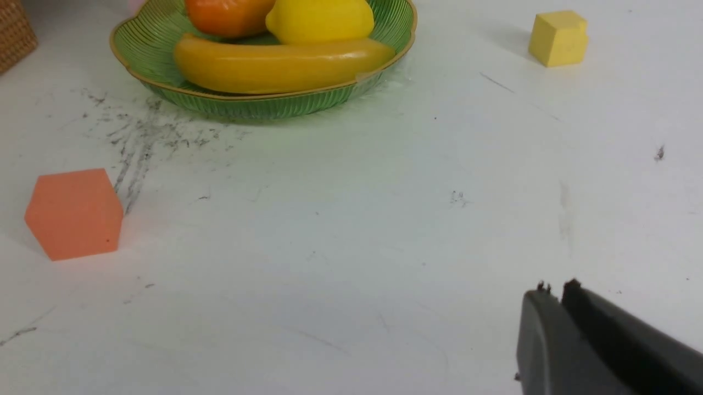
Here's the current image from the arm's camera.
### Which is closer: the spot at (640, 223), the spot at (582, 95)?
the spot at (640, 223)

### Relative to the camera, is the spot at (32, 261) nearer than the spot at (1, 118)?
yes

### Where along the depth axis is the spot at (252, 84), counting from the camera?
37.6 cm

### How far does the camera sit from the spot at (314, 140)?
36.0 cm

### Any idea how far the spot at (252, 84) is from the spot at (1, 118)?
19.7 cm

